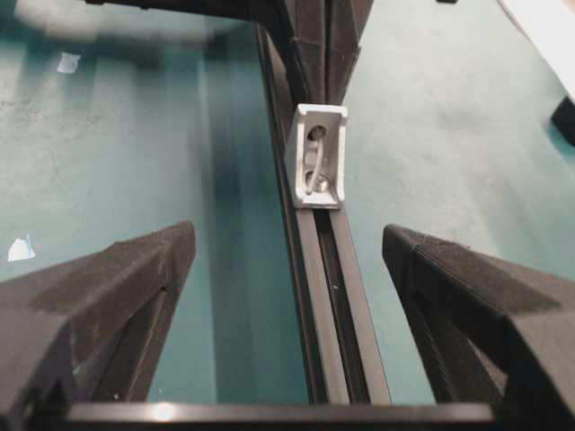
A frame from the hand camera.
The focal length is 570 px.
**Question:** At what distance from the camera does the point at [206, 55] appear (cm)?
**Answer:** about 32.9 centimeters

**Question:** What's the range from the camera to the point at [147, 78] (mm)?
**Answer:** about 305 millimeters

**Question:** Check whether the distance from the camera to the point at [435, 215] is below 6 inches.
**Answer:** no

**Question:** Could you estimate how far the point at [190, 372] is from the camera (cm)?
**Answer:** about 20.0 centimeters

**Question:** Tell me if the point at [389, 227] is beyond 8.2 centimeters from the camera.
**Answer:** yes

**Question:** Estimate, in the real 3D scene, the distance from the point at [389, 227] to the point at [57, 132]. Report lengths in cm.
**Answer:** about 17.4 centimeters

